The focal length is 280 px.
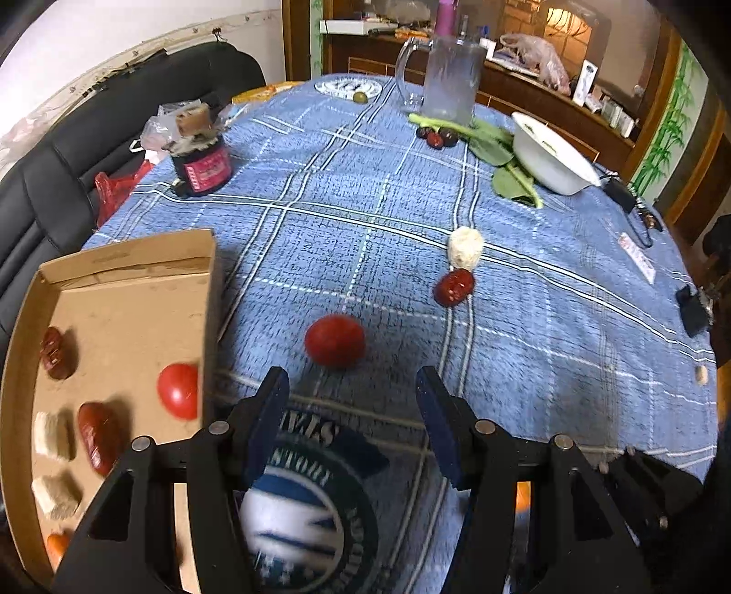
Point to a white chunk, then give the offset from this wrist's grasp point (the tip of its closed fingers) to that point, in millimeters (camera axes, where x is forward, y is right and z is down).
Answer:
(465,247), offset (63, 84, -73)

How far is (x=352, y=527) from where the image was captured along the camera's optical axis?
0.112m

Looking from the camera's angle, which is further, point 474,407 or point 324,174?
point 324,174

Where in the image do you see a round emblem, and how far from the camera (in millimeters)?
(302, 517), 114 millimeters

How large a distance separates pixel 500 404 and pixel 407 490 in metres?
0.078

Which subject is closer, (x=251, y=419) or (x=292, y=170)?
(x=251, y=419)

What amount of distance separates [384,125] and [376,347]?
1.033 feet

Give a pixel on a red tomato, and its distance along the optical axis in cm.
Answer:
(335, 341), 14.5 cm

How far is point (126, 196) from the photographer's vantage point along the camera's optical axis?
0.493 meters

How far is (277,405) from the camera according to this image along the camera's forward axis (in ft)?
0.320

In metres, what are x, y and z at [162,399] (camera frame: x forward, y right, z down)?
(0.118, -0.100, 0.053)

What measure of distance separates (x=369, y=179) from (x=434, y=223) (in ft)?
0.265

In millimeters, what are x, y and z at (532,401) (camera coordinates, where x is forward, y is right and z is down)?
(150, 120, 68)

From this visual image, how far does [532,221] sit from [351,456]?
0.849 ft

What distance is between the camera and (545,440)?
13.5 cm

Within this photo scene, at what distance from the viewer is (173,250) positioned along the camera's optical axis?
166 mm

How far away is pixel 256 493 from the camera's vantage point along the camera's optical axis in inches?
4.63

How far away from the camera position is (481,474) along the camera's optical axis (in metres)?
0.057

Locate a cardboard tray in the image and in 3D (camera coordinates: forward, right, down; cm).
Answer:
[128, 270], at (17.0, -17.7, -2.3)

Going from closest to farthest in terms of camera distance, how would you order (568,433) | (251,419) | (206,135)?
(251,419)
(568,433)
(206,135)

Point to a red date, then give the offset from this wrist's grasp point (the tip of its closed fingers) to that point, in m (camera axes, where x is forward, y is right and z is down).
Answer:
(453, 287), offset (0.046, 0.067, -0.043)

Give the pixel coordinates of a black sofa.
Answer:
[69, 151]

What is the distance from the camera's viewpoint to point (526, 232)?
0.226m
